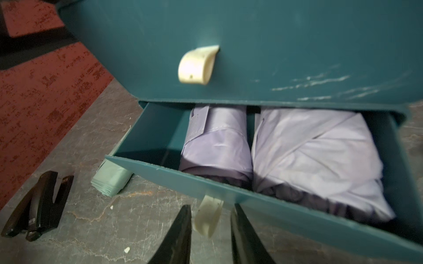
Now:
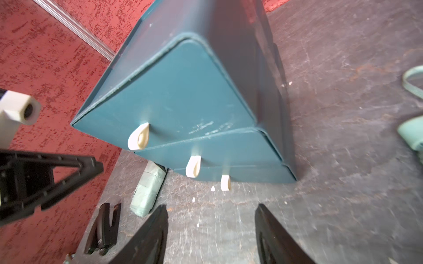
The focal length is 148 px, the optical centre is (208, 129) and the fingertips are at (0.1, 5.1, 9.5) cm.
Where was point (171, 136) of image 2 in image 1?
[235, 85]
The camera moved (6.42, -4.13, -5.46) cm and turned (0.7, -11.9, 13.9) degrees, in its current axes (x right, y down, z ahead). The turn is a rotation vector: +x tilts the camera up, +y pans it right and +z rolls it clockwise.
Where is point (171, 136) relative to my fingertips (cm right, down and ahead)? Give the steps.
In image 1: (235, 85)
Lens distortion: small
Without the rotation = (235, 85) rotated by (-0.7, 11.9, -13.9) degrees = (256, 75)
Parallax in x = 256 - 171 = 85 px
Pixels from centre = 256 - 208 = 48 px
Depth = (focal length · move right - pixels from centre · move ahead) / parallax = (148 · 6.42 - 48 · (-5.46)) / 85 = (950.16 - (-262.08)) / 85 = 1212.24 / 85 = 14.3 cm
Right of the camera = (x - centre x) · depth / focal length = (171 - 208) · 14.3 / 148 = -3.6 cm
Down from the camera = (y - centre y) · depth / focal length = (136 - 129) · 14.3 / 148 = 0.7 cm
Offset = (right, down, depth) - fingertips = (-3.6, 0.7, 14.3) - (0.1, 5.1, 9.5) = (-3.7, -4.4, 4.8) cm
Is that point where the fingertips would close? no
